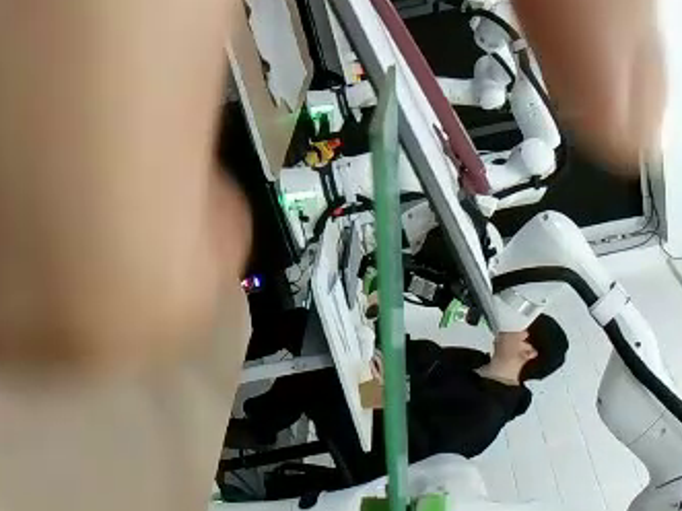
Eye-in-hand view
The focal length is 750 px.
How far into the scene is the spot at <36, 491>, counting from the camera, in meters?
approx. 0.43 m
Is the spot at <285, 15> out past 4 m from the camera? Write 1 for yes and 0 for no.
0
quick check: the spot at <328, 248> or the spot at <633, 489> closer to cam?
the spot at <328, 248>
